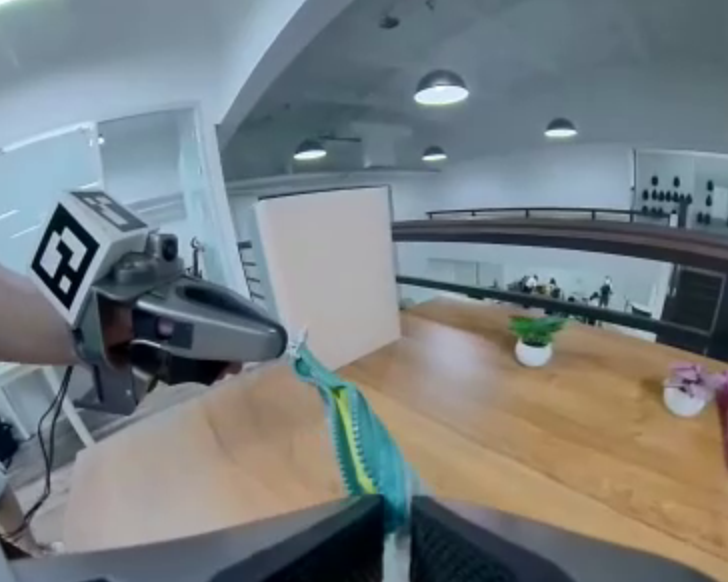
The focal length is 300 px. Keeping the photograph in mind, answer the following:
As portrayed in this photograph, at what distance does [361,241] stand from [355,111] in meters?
5.829

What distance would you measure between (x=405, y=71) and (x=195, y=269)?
4.286 m

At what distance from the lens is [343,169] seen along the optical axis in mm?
5896

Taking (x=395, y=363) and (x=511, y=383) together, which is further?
(x=395, y=363)

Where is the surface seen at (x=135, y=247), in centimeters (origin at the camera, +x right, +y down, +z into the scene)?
(-17.2, -3.8, 20.6)

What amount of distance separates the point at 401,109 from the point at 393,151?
84.5 centimetres

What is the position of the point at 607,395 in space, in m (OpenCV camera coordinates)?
(0.367, 0.146, 0.352)

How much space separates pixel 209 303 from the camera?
24.5 cm

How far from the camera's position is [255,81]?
6.476 feet

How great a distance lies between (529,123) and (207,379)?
657.7 centimetres

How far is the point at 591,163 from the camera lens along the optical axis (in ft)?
15.182

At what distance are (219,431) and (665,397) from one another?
69.3cm

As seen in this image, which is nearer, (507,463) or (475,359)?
(507,463)

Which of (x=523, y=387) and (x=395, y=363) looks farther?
(x=395, y=363)

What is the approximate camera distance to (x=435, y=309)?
0.811 metres

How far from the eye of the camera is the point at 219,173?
2709mm

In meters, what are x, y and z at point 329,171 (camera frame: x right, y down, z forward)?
(-0.702, -2.348, 5.893)

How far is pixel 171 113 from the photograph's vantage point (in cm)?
246.2

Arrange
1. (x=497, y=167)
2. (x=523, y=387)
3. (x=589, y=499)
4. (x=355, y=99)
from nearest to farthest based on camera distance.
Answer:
(x=589, y=499)
(x=523, y=387)
(x=355, y=99)
(x=497, y=167)

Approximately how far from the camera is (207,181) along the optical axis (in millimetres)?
2654

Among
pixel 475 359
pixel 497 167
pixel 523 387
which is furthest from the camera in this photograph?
pixel 497 167

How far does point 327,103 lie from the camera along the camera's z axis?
5.061 meters

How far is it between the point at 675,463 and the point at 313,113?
6.175 meters
